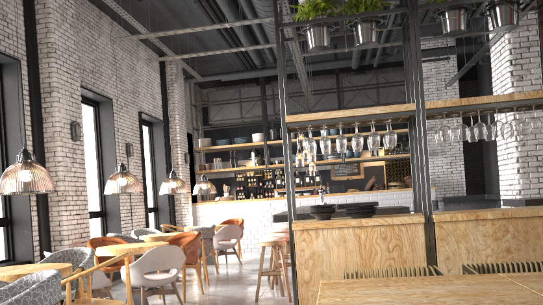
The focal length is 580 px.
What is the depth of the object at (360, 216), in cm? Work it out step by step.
Opposite edges: (346, 215), (372, 216)
True size ≈ 24.5 cm
Apparent size = √((372 − 346)² + (216 − 215)²) = 26 px
Distance = focal length × true size / apparent size = 580 × 24.5 / 26 = 546.5 cm
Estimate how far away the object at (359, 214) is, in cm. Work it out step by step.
Opposite edges: (345, 214), (375, 213)
True size ≈ 27.9 cm
Apparent size = √((375 − 345)² + (214 − 213)²) = 30 px
Distance = focal length × true size / apparent size = 580 × 27.9 / 30 = 539.4 cm
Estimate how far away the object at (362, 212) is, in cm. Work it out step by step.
Opposite edges: (345, 212), (376, 212)
True size ≈ 28.7 cm
Apparent size = 376 − 345 = 31 px
Distance = focal length × true size / apparent size = 580 × 28.7 / 31 = 537.0 cm
